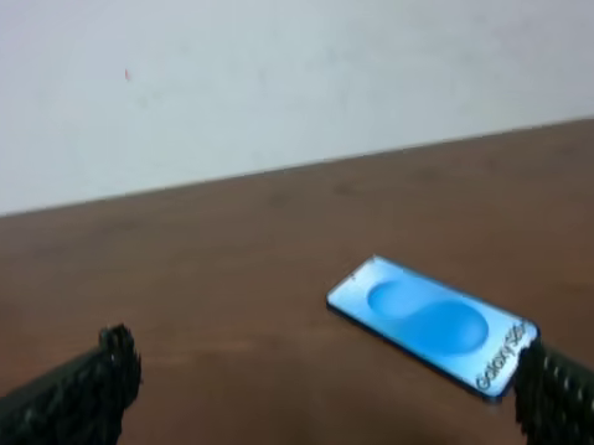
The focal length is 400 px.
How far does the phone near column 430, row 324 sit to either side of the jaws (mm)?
80 mm right
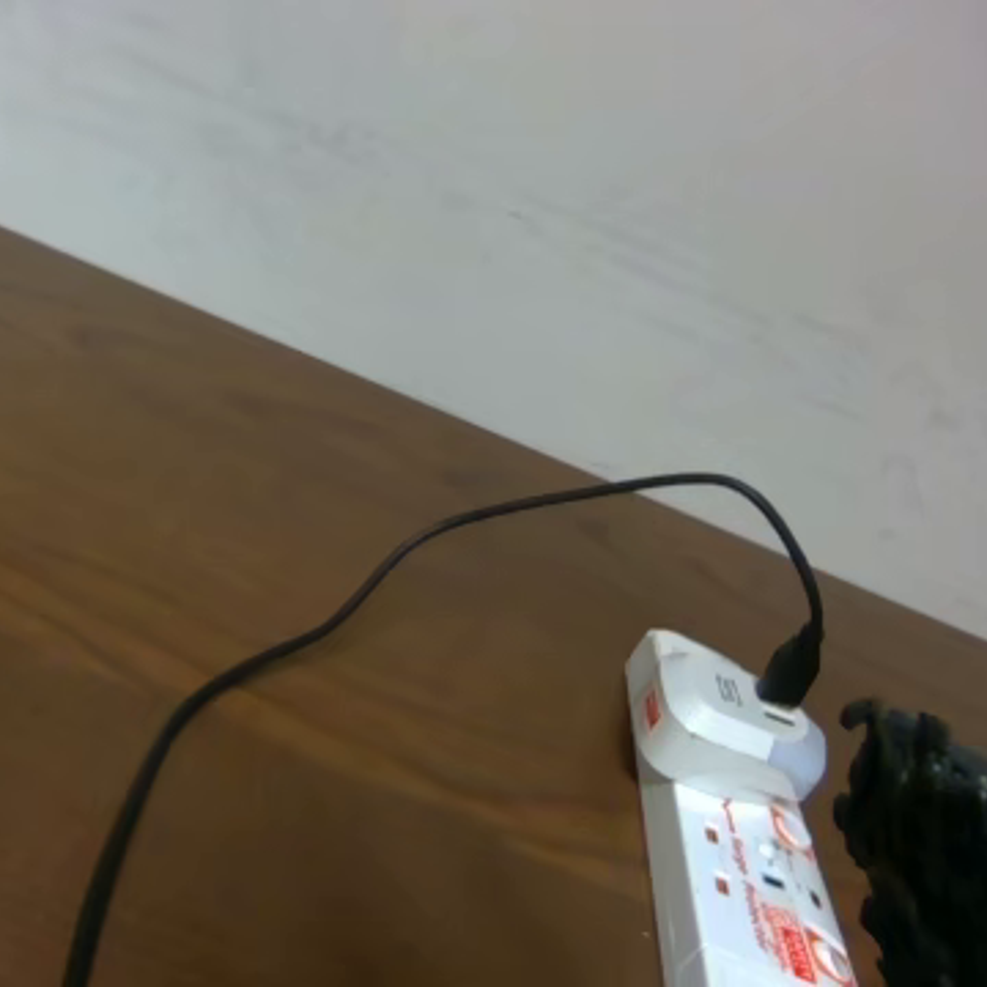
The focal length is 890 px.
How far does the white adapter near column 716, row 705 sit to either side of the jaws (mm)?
125 mm right
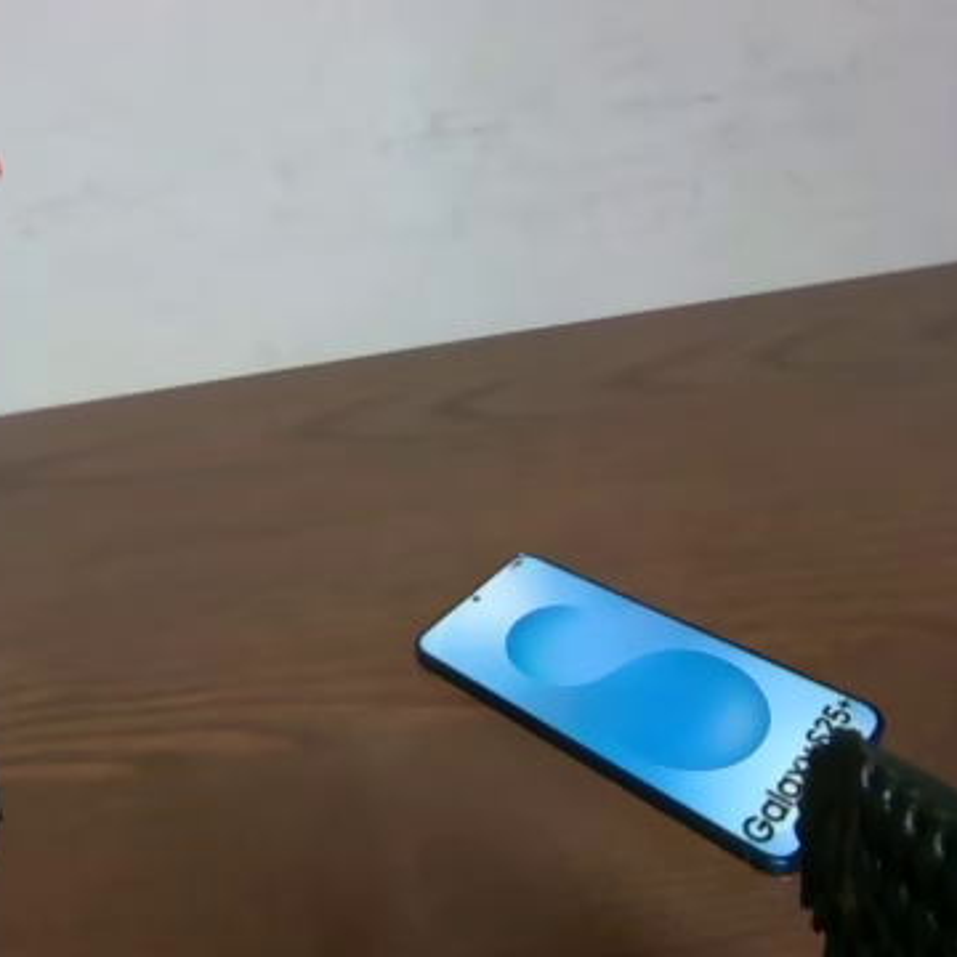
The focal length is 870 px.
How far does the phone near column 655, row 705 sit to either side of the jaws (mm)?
92 mm right
